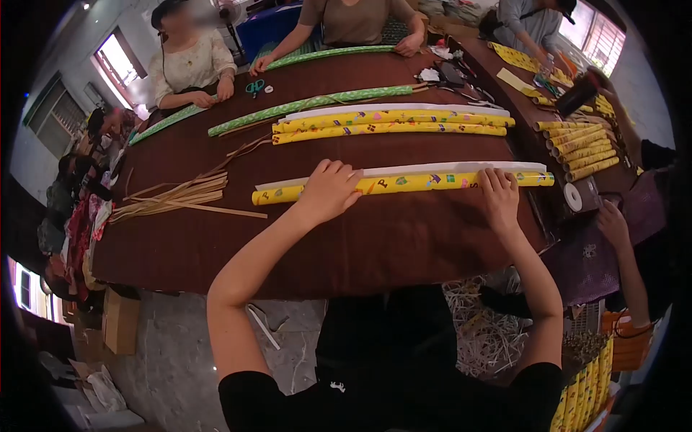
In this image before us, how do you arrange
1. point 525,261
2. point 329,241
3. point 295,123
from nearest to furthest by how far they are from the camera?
point 525,261 < point 329,241 < point 295,123

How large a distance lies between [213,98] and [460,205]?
3.141 ft

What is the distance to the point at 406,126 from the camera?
540mm

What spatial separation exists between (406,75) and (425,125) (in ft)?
1.01

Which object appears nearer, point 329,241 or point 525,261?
point 525,261

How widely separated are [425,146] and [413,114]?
94mm

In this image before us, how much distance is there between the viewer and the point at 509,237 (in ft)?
1.05

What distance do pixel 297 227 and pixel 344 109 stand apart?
0.36m

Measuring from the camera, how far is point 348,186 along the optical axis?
1.249 ft

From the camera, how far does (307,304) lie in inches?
44.02

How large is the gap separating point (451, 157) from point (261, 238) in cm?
46.3

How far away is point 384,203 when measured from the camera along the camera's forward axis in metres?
0.48

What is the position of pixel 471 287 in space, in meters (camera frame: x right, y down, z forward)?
(0.693, 0.386, 1.031)

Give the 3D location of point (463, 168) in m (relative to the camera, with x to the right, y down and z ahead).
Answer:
(0.236, -0.097, 0.392)

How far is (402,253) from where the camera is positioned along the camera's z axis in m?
0.45

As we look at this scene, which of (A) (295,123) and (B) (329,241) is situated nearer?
(B) (329,241)

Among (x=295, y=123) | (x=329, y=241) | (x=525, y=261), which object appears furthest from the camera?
(x=295, y=123)

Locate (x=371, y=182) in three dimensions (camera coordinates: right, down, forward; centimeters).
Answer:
(5.1, -6.7, 43.1)

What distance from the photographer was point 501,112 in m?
0.50

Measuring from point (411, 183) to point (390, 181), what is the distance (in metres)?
0.04

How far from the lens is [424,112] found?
522mm

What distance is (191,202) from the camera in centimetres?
53.9
